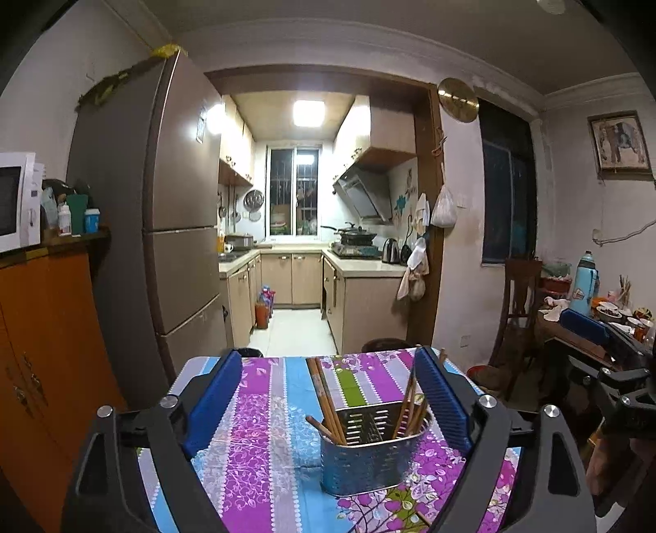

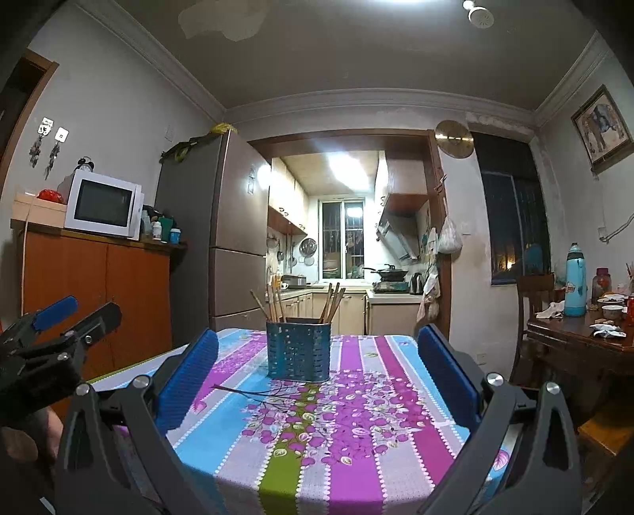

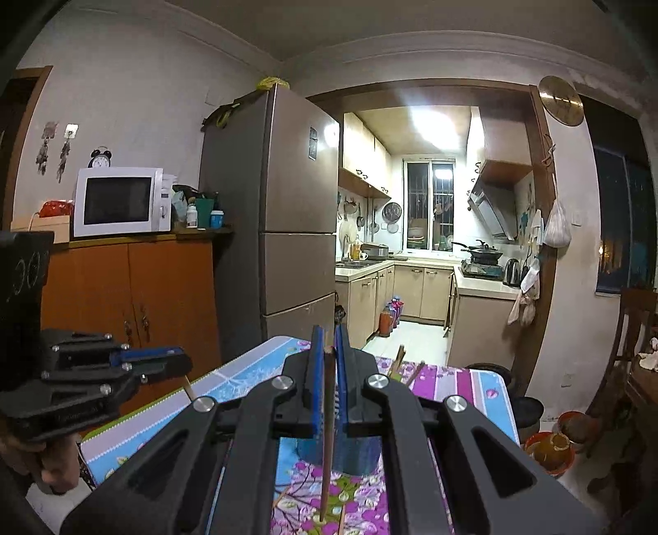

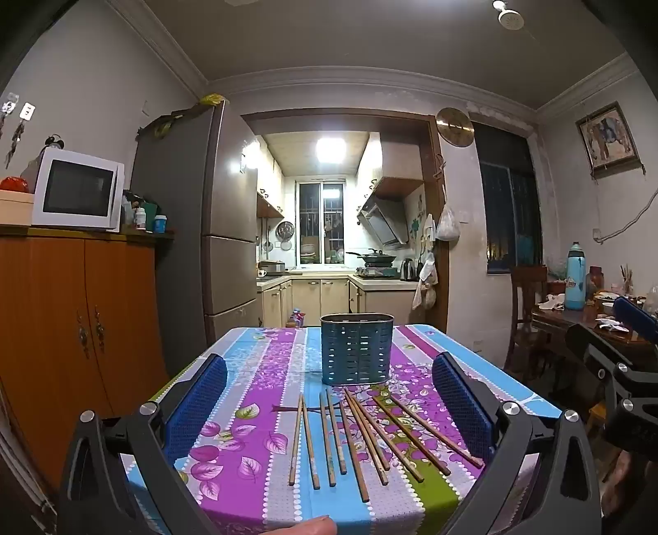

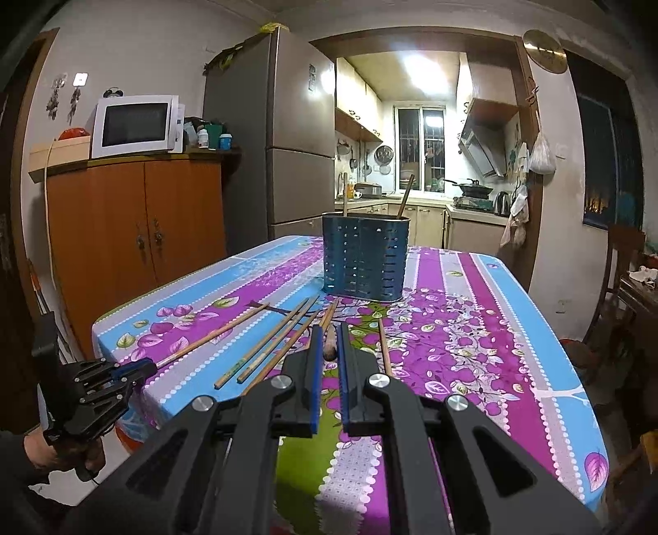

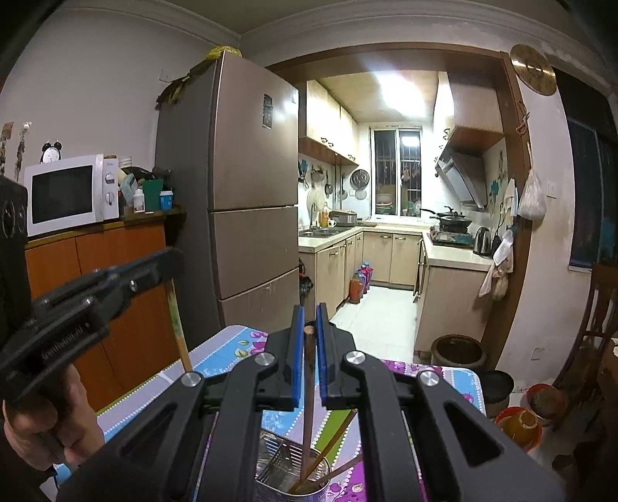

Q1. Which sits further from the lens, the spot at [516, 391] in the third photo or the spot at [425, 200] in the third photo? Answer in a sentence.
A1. I think the spot at [425, 200] in the third photo.

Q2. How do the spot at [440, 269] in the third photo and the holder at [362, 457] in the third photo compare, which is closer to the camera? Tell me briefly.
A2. The holder at [362, 457] in the third photo, I think.

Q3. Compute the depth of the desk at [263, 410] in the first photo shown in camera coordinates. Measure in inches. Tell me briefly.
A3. Maybe 18.8 inches.

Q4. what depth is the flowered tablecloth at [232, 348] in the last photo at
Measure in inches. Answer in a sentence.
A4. It's about 24.6 inches away.

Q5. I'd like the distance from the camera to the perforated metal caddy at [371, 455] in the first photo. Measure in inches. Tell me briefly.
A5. 10.1 inches or so.

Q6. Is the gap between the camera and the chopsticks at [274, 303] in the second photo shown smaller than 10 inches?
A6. no

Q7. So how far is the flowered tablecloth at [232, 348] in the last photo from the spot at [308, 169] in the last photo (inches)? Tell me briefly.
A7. Looks like 94.1 inches.

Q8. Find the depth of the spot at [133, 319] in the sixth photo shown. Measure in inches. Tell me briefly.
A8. Roughly 29.2 inches.

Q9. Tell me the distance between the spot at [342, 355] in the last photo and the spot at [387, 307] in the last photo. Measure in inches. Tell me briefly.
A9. Estimated: 103.2 inches.

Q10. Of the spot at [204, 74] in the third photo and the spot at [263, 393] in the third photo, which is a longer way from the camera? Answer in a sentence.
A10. The spot at [204, 74] in the third photo is the farther one.

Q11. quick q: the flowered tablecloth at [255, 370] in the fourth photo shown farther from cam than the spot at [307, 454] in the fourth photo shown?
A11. yes

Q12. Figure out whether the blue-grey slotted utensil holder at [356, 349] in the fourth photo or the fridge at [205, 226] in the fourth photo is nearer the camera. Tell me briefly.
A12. The blue-grey slotted utensil holder, it seems.

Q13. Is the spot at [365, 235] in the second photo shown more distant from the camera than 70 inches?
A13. yes

